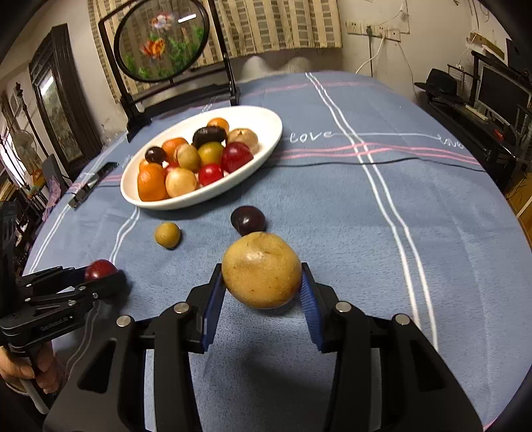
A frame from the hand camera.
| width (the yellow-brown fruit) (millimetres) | 40 |
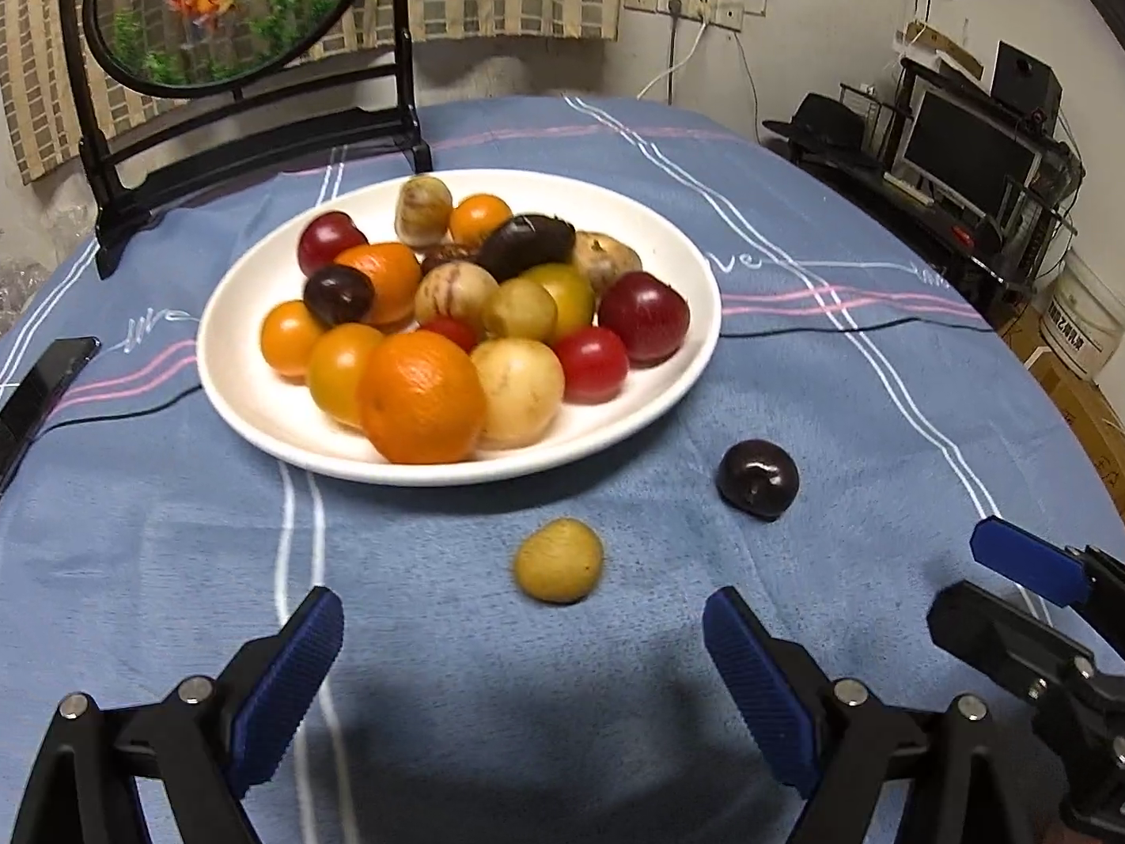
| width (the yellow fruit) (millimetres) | 26 |
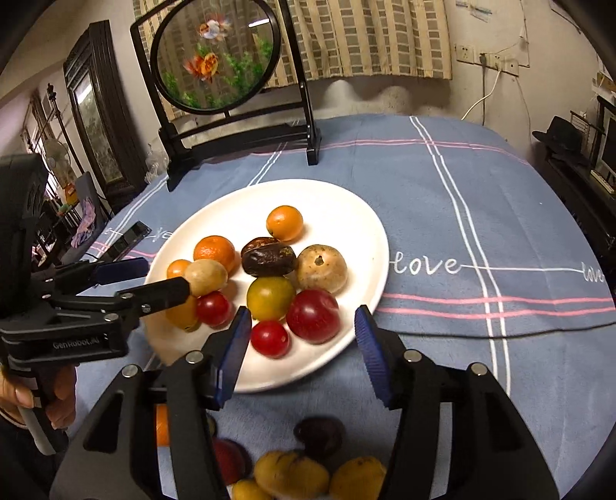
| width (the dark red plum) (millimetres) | 38 |
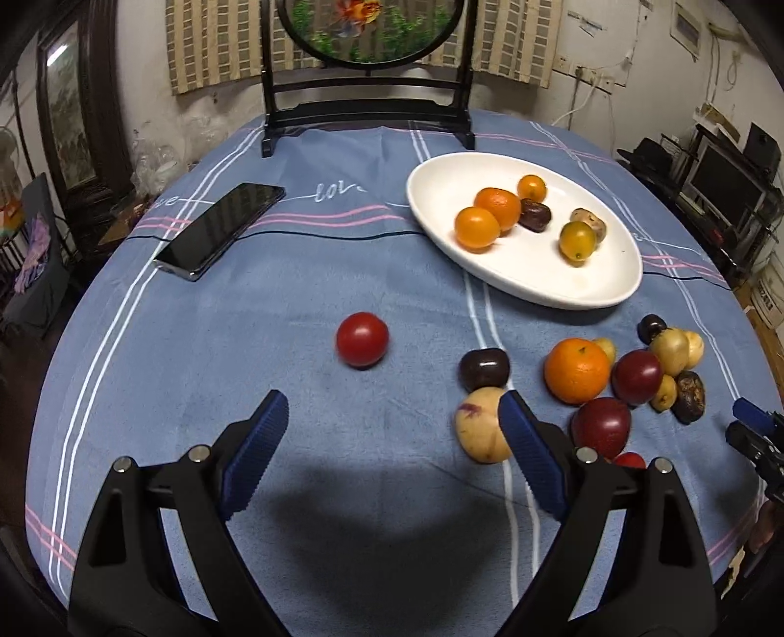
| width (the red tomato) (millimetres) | 32 |
